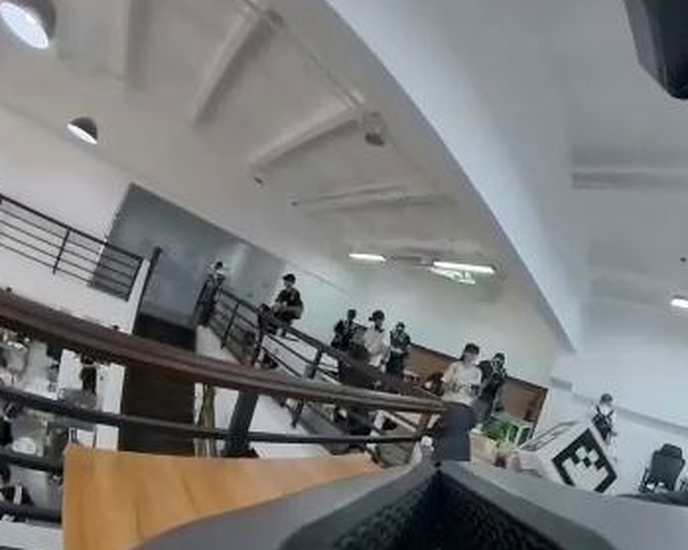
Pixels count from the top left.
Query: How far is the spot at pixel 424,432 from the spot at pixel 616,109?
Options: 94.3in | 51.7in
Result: 94.3in
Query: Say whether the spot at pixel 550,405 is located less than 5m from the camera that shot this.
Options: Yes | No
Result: Yes
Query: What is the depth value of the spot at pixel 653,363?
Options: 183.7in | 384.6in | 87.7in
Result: 87.7in
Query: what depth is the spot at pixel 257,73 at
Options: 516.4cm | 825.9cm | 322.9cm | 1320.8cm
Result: 322.9cm
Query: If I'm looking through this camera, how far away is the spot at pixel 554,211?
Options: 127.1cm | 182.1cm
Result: 182.1cm
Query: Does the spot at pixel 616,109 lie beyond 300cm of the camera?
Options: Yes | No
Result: No
